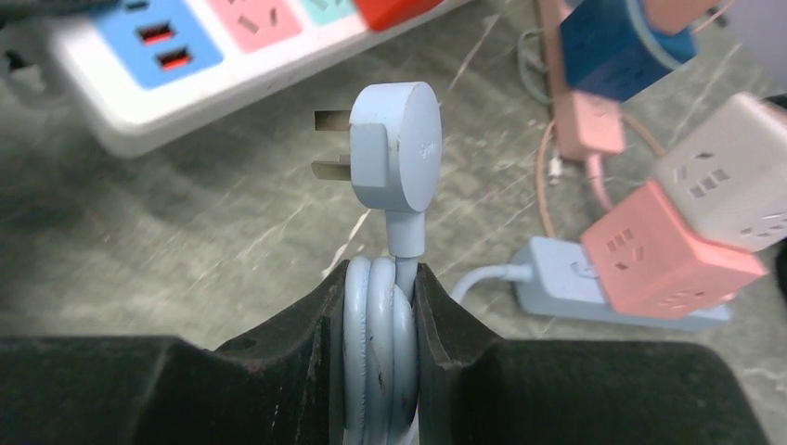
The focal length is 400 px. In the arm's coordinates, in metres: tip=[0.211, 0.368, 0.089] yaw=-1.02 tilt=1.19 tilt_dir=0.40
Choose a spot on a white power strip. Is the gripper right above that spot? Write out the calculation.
White power strip: at (146, 106)
Going straight down, the gripper lands at: (385, 271)
Offset right in the image ≈ -0.085 m
Offset up in the image ≈ 0.050 m
Image right, in the arm's axes = (cos(yaw), sin(yaw)) = (cos(-1.02), sin(-1.02)) = (0.523, -0.852)
Image up, in the arm's axes = (-sin(yaw), cos(yaw)) = (0.852, 0.523)
Move = offset right · image right + offset up · image up = -0.085 · (0.523, -0.852) + 0.050 · (0.852, 0.523) = (-0.002, 0.099) m
New position = tip + move = (0.211, 0.368) + (-0.002, 0.099) = (0.209, 0.467) m
Distance to move = √((-0.002)² + 0.099²) = 0.099 m
Lined up (within 0.02 m)? 0.099 ≥ 0.02, so no
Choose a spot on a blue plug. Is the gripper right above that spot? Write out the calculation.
Blue plug: at (621, 55)
Going straight down, the gripper lands at: (385, 271)
Offset right in the image ≈ 0.162 m
Offset up in the image ≈ 0.151 m
Image right, in the arm's axes = (cos(yaw), sin(yaw)) = (cos(-1.02), sin(-1.02)) = (0.523, -0.852)
Image up, in the arm's axes = (-sin(yaw), cos(yaw)) = (0.852, 0.523)
Move = offset right · image right + offset up · image up = 0.162 · (0.523, -0.852) + 0.151 · (0.852, 0.523) = (0.213, -0.059) m
New position = tip + move = (0.211, 0.368) + (0.213, -0.059) = (0.424, 0.309) m
Distance to move = √(0.213² + (-0.059)²) = 0.221 m
Lined up (within 0.02 m)? 0.221 ≥ 0.02, so no
